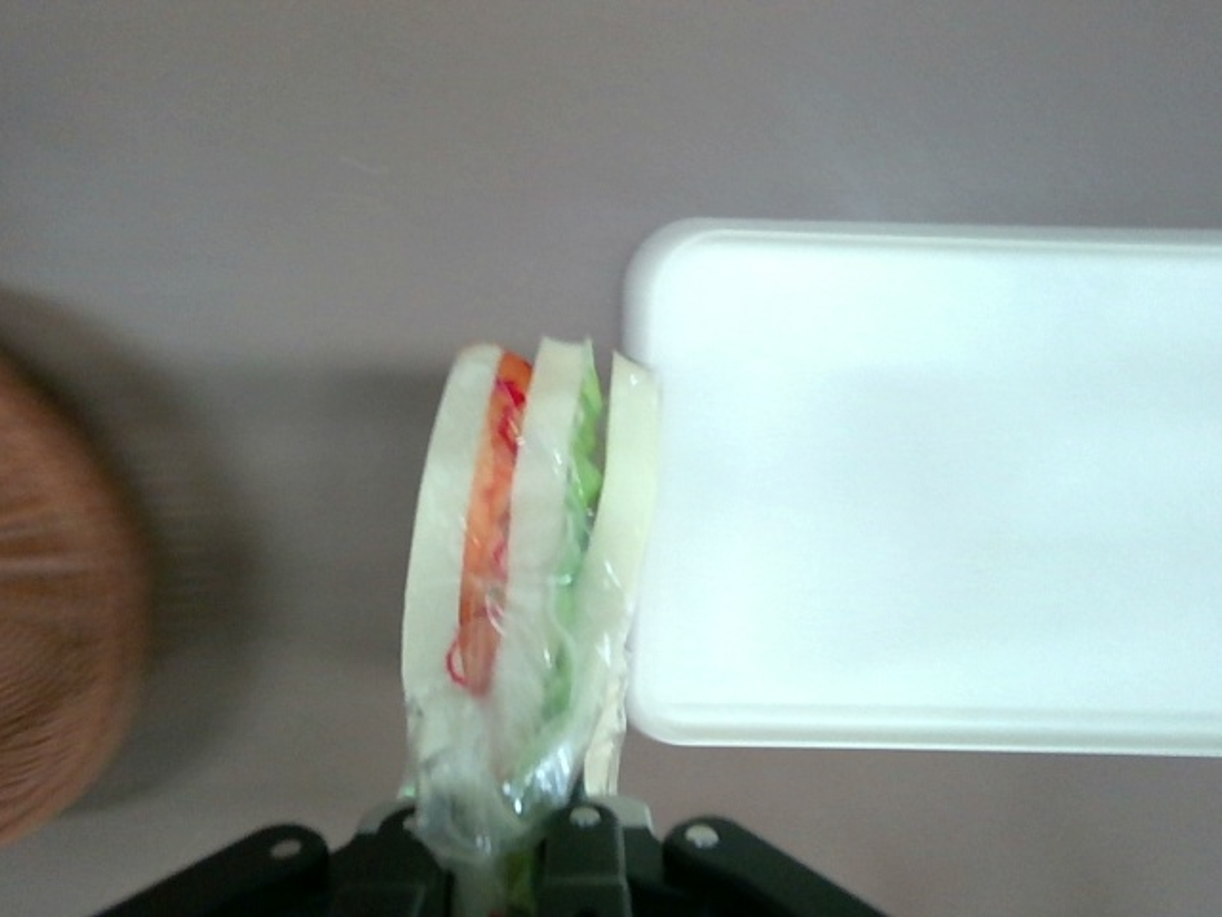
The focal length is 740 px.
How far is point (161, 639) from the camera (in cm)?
39.4
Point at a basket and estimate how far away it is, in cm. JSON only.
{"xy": [58, 612], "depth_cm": 37.5}
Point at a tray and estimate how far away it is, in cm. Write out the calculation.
Position in the image: (936, 480)
Endpoints: (918, 748), (929, 231)
Apparent size = √((929 - 918)² + (748 - 231)²) = 517 px
Actual size ≈ 27.4 cm
Depth = focal length · actual size / apparent size = 740 · 27.4 / 517 = 39.2 cm
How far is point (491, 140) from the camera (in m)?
0.343
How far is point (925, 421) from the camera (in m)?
0.369
